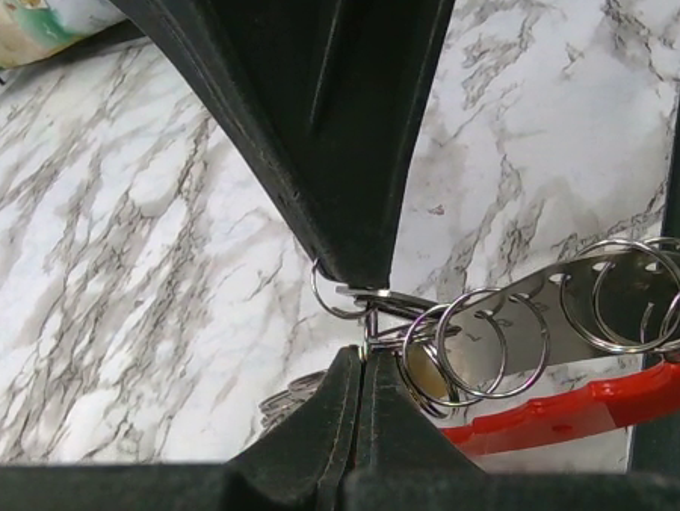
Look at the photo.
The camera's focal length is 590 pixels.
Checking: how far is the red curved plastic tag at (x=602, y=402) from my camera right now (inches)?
5.9 in
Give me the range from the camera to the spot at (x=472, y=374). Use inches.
5.9 in
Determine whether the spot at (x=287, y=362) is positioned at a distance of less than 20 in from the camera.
yes
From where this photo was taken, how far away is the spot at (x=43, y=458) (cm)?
31.0 cm
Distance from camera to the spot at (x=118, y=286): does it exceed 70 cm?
no
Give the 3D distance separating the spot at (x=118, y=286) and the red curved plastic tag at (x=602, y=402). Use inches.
12.0 in
